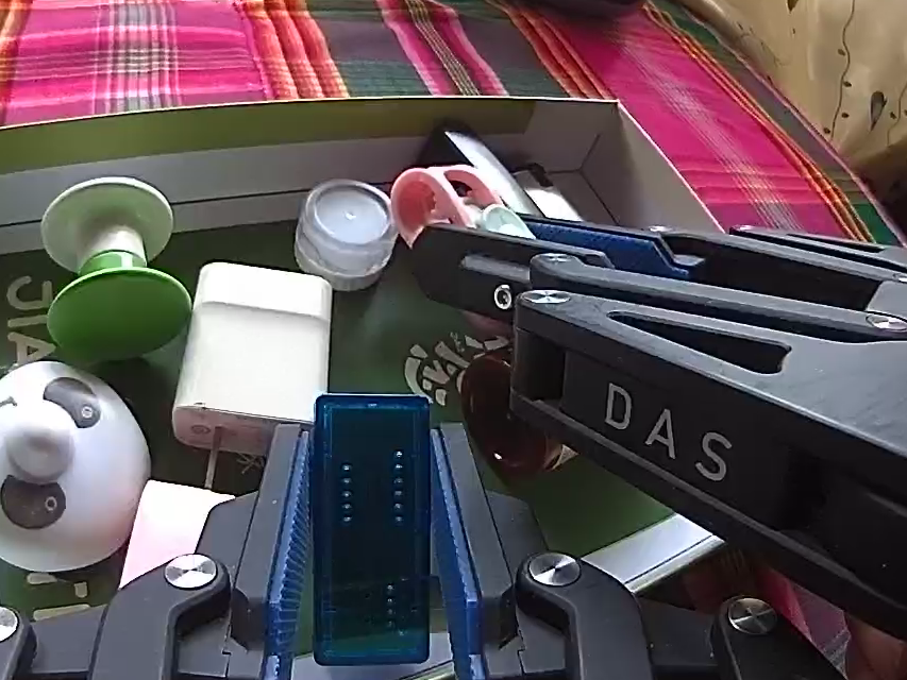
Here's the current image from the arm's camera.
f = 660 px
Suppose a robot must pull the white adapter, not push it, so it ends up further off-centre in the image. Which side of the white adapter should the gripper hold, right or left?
Left.

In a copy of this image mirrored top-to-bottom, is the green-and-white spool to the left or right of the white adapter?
Left.

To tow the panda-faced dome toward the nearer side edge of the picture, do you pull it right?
No.

